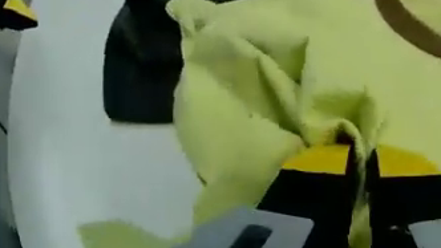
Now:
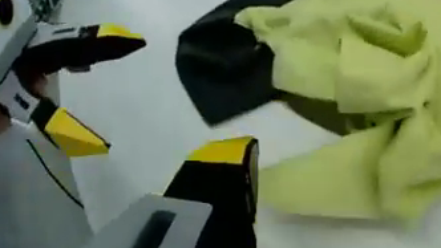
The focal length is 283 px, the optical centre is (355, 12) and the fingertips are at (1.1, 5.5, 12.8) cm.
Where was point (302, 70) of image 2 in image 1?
[194, 107]
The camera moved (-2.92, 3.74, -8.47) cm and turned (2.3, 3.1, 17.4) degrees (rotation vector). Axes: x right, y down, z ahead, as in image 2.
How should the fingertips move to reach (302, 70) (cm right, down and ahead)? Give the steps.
In image 1: (194, 107)
Lens distortion: too large to triangulate
Depth ~ 21.1 cm
Right of the camera ~ -4.1 cm
Down from the camera ~ 4.5 cm
Offset = (right, down, depth) - fingertips = (-4.1, 4.5, 21.1) - (1.1, 5.5, 12.8) = (-5.2, -1.0, 8.3) cm
Between the fingers? no
